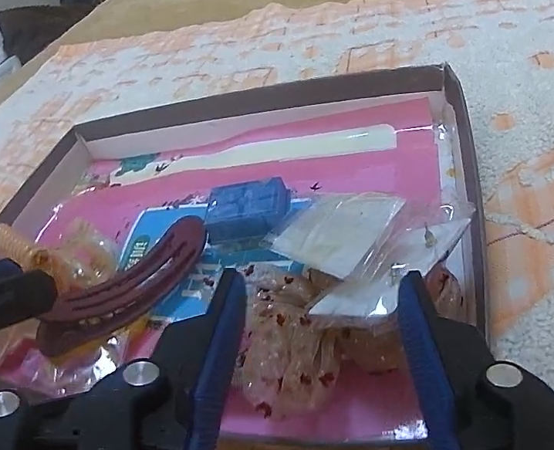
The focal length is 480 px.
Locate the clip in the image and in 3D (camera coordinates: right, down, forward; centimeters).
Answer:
(129, 289), at (-7.5, 3.4, 23.1)

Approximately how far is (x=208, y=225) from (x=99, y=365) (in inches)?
3.58

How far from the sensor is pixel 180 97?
0.435 m

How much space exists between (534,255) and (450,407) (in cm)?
14.3

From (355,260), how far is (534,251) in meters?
0.091

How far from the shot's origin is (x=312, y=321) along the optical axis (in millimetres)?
174

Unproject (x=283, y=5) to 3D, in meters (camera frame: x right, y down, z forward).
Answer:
(0.005, -0.287, 0.575)

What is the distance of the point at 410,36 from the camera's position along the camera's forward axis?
37.6 cm

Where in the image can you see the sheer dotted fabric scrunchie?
[294,354]

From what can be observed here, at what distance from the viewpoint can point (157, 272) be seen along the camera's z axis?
0.240 meters

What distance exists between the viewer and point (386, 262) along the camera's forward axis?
16.1 centimetres

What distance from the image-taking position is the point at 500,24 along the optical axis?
0.357 meters

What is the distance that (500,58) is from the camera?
12.31 inches

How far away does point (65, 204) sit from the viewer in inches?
13.86

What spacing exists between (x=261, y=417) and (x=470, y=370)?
0.095m

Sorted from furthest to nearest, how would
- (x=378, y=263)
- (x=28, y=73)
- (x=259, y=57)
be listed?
1. (x=28, y=73)
2. (x=259, y=57)
3. (x=378, y=263)

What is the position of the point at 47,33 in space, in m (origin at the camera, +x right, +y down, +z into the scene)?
(-0.885, -0.686, 1.533)

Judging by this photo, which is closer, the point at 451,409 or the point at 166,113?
the point at 451,409

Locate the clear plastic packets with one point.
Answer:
(348,245)

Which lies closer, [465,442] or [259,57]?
[465,442]
